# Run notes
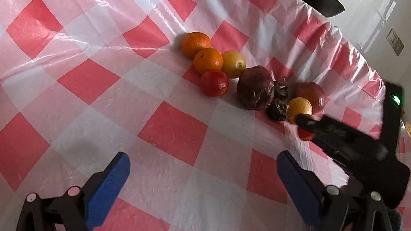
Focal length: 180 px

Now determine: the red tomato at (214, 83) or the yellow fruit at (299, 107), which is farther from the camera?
yellow fruit

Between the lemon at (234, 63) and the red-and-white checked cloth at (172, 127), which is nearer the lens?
red-and-white checked cloth

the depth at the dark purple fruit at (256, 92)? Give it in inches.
8.7

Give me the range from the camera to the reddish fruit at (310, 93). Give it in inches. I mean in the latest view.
11.0

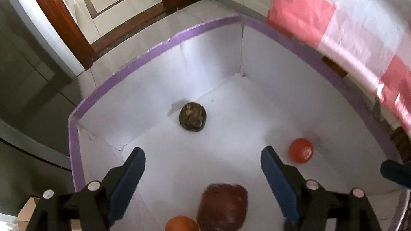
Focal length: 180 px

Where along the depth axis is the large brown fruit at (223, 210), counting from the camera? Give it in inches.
6.4

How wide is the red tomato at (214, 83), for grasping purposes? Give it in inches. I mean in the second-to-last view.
1.5

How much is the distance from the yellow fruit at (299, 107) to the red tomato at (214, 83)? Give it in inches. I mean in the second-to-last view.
5.9

